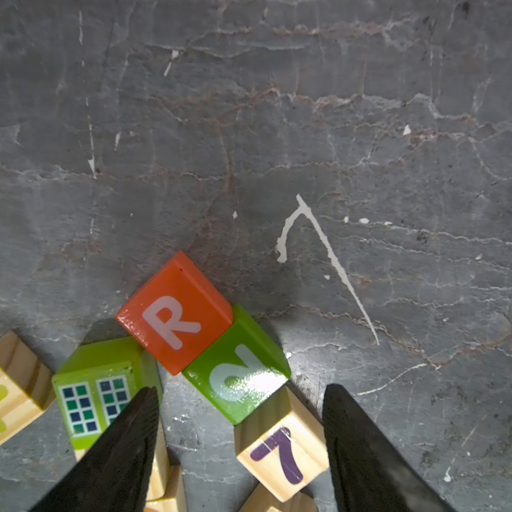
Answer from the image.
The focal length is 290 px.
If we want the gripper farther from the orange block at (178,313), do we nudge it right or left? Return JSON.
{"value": "right"}

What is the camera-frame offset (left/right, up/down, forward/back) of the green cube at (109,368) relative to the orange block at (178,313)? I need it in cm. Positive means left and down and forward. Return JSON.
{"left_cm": 2.3, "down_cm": 1.7, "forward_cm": -0.2}

